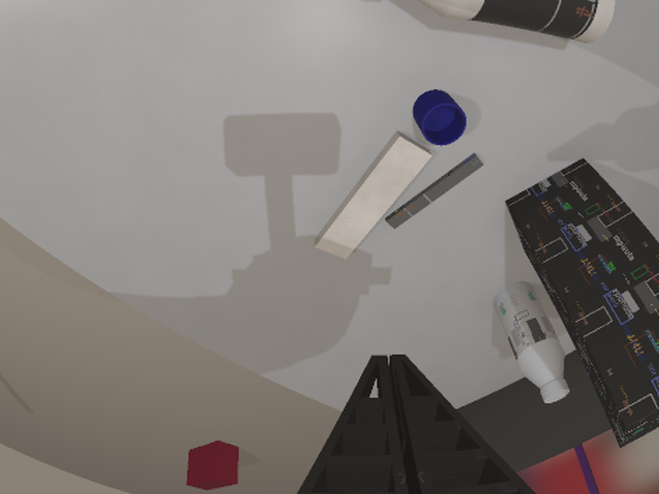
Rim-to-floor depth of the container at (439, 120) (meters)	0.020m
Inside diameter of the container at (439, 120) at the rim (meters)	0.031m
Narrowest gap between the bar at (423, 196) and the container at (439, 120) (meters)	0.040m
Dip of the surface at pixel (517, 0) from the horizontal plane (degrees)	17°
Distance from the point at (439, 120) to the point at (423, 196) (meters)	0.073m
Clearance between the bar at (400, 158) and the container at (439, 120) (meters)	0.013m
